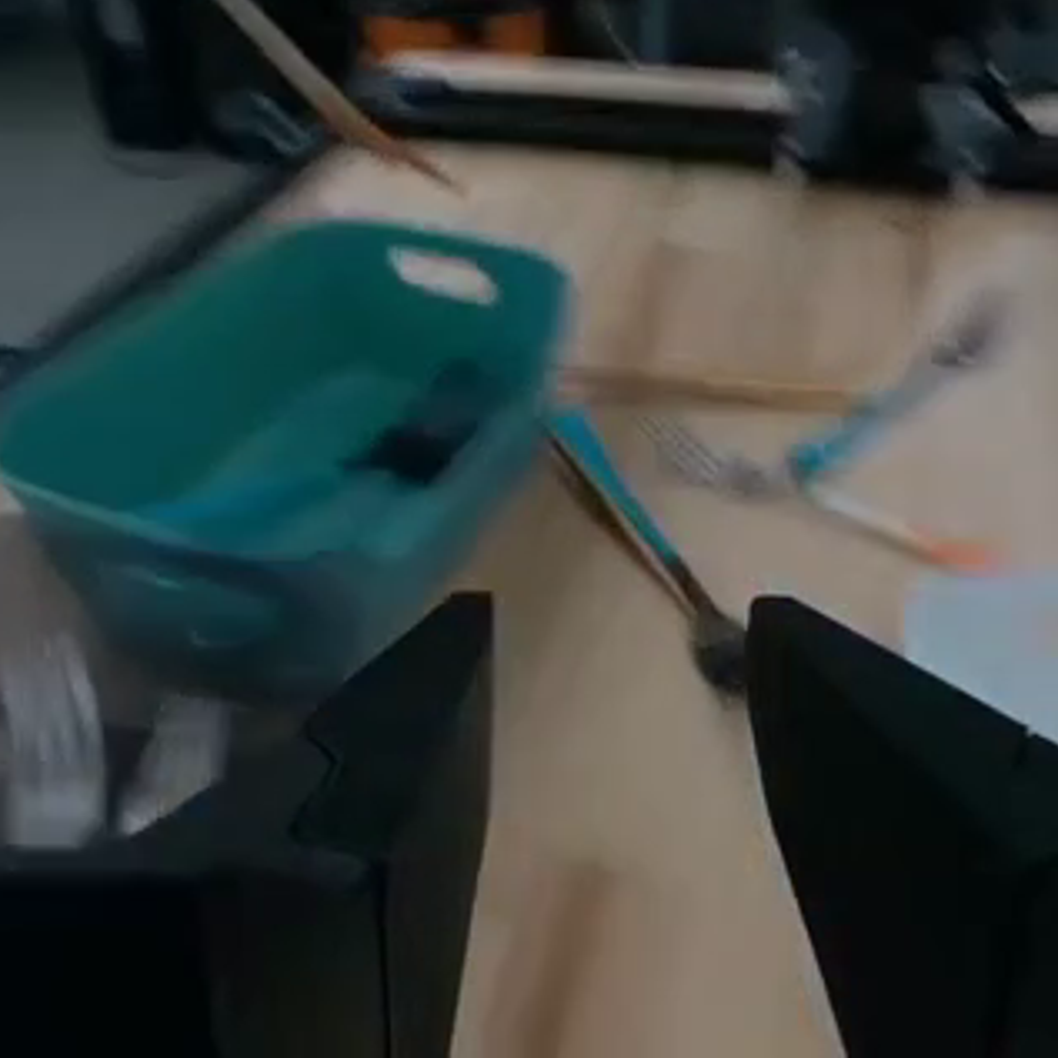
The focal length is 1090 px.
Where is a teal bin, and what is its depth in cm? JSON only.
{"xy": [282, 458], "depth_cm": 45.8}
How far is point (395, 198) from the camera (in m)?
0.685
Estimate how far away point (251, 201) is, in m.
0.663
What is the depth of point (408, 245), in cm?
46.3
